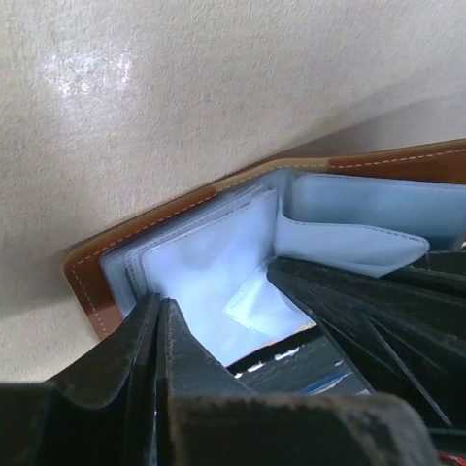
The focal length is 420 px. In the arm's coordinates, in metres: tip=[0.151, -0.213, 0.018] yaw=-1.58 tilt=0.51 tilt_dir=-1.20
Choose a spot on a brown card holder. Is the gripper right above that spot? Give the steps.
Brown card holder: pixel (454, 162)
Spot straight below the gripper: (144, 280)
Offset right in the image ≈ 0.107 m
Offset up in the image ≈ 0.042 m
Image right, in the arm's axes = (cos(yaw), sin(yaw)) = (cos(-1.58), sin(-1.58)) = (-0.009, -1.000)
Image up, in the arm's axes = (-sin(yaw), cos(yaw)) = (1.000, -0.009)
Move = offset right · image right + offset up · image up = 0.107 · (-0.009, -1.000) + 0.042 · (1.000, -0.009) = (0.041, -0.107) m
Target = tip + move = (0.151, -0.213) + (0.041, -0.107) = (0.192, -0.320) m
Distance to move = √(0.041² + (-0.107)²) = 0.115 m
Lined up (within 0.02 m)? 0.115 ≥ 0.02, so no
